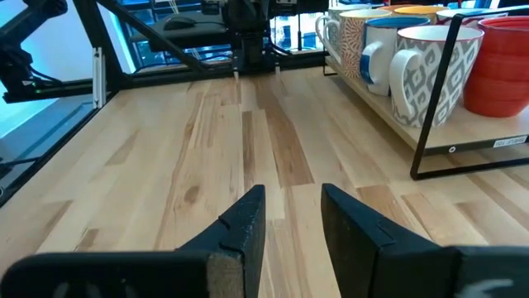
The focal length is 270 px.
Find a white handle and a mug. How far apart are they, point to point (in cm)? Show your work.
White handle: pixel (333, 21), depth ≈ 48.0 cm
Mug: pixel (383, 28), depth ≈ 35.5 cm
Offset across the image ≈ 7.7 cm
Depth offset = 48.0 - 35.5 = 12.5 cm
Distance = √(offset across the image² + depth offset²) = √(7.7² + 12.5²) = 14.7 cm
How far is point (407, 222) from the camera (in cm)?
27.1
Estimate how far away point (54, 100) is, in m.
0.674
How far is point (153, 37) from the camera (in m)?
0.655
